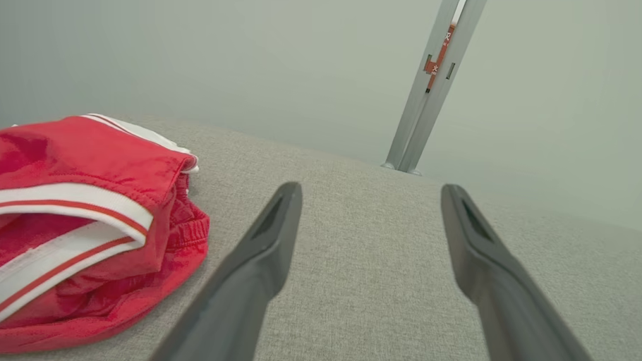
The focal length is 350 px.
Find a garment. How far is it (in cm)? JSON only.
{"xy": [47, 230], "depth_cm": 17.7}
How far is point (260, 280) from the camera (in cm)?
7.7
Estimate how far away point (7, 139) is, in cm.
18.4
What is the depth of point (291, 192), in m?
0.10
